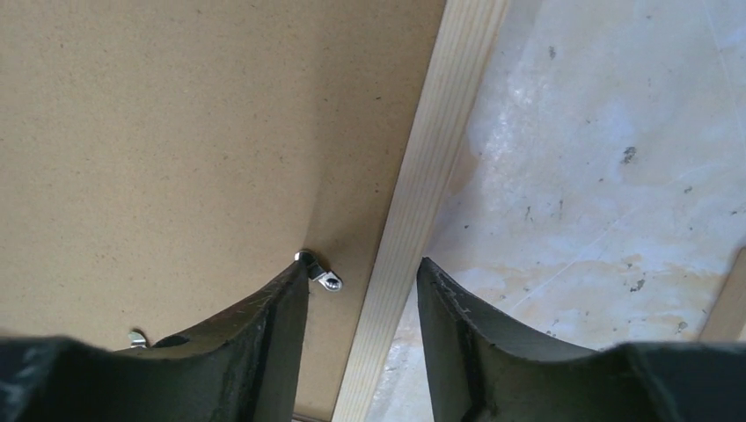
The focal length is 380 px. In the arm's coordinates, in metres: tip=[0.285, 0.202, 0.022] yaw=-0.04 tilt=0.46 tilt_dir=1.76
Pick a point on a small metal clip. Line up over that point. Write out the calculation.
Small metal clip: at (322, 276)
Where the gripper would land: (363, 262)
Offset right in the picture ≈ -0.017 m
Offset up in the picture ≈ -0.007 m
Picture right, in the arm's axes = (cos(yaw), sin(yaw)) = (cos(-0.04), sin(-0.04)) = (0.999, -0.040)
Picture up, in the arm's axes = (-sin(yaw), cos(yaw)) = (0.040, 0.999)
Move = offset right × picture right + offset up × picture up = -0.017 × (0.999, -0.040) + (-0.007) × (0.040, 0.999) = (-0.017, -0.006) m
Goal = tip + move = (0.285, 0.202) + (-0.017, -0.006) = (0.268, 0.196) m
Length of the move = √((-0.017)² + (-0.006)²) = 0.018 m
Lined up to begin with (within 0.02 m)? 0.018 < 0.02, so yes
